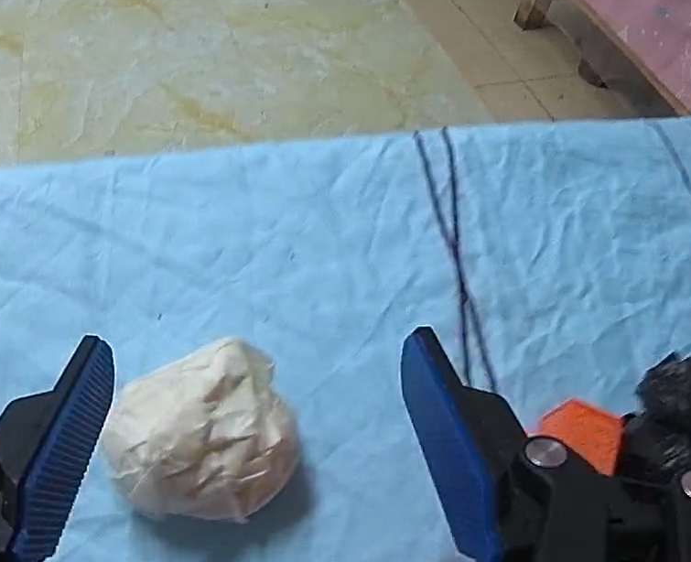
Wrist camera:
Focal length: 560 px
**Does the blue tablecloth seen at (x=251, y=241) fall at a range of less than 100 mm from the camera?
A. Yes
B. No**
B.

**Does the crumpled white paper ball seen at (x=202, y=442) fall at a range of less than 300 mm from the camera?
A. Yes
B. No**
A.

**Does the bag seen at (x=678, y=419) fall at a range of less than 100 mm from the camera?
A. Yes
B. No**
B.

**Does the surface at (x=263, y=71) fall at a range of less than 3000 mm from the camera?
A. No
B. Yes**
B.

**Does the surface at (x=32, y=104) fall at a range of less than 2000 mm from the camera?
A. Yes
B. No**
A.

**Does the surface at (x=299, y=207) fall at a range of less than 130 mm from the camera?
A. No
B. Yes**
A.

